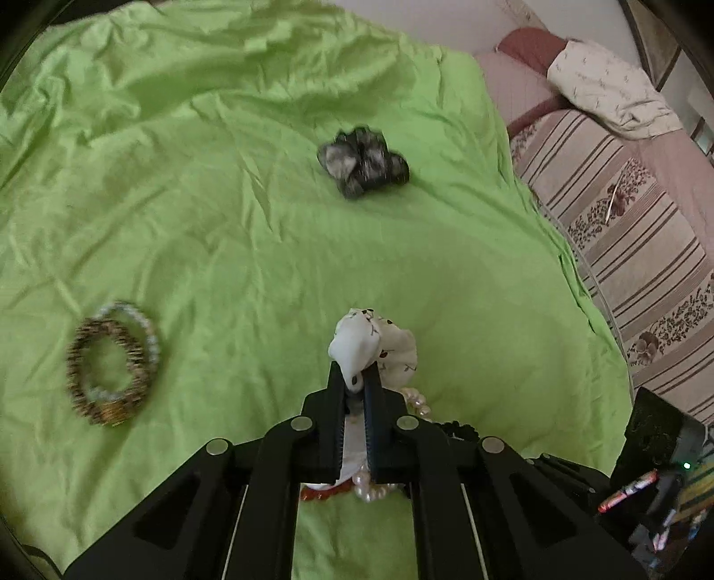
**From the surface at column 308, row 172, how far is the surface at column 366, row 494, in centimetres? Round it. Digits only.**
28

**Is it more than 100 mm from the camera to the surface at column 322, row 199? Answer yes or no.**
Yes

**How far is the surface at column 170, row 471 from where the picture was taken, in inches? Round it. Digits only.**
4

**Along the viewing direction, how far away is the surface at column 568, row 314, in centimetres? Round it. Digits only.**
33

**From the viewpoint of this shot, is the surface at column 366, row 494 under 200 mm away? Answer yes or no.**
Yes

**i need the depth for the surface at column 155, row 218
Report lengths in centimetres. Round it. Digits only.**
16

